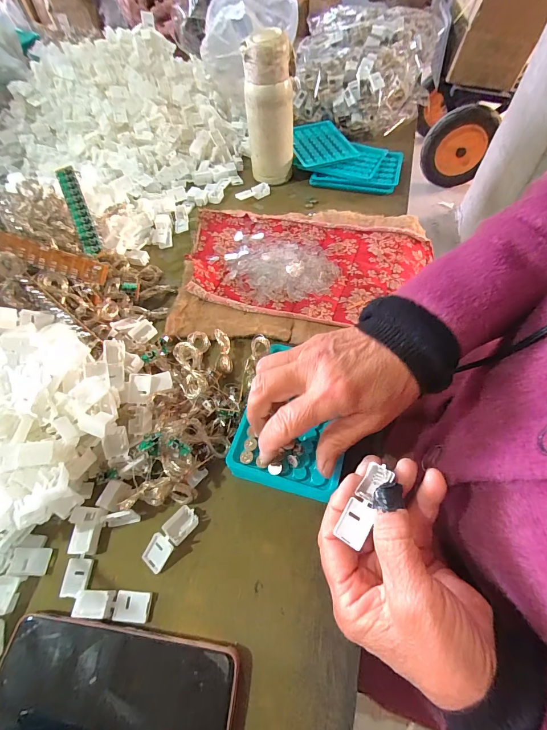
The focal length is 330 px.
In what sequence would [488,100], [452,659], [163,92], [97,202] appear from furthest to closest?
[488,100]
[163,92]
[97,202]
[452,659]

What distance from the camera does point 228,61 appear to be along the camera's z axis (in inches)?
21.05

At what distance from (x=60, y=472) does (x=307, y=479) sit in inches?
7.58

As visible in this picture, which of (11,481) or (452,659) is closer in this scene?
(452,659)

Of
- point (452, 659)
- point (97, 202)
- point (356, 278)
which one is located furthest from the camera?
point (97, 202)

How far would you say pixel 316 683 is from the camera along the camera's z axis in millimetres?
225

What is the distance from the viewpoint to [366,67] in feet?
1.72

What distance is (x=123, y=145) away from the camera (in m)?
0.55

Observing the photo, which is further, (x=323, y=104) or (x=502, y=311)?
(x=323, y=104)

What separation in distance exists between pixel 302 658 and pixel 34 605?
21.0cm

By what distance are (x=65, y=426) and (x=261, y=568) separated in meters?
0.20

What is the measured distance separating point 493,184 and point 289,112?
1084 mm

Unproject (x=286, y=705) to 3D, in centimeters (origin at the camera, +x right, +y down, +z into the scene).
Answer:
(0.8, 22.5, 21.8)

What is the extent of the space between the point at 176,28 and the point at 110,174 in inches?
17.68

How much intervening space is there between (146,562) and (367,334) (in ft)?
0.83

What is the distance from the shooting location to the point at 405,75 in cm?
56.2

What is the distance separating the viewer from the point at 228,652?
0.754ft

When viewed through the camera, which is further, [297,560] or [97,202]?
[97,202]

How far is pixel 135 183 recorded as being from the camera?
49.9 centimetres

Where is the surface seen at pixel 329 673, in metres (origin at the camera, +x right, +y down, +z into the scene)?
(0.039, 0.214, 0.229)

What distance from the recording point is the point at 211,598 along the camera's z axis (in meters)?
0.25

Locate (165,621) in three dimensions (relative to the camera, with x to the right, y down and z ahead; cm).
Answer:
(-8.2, 19.5, 25.0)

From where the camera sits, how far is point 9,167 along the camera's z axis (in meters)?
0.57
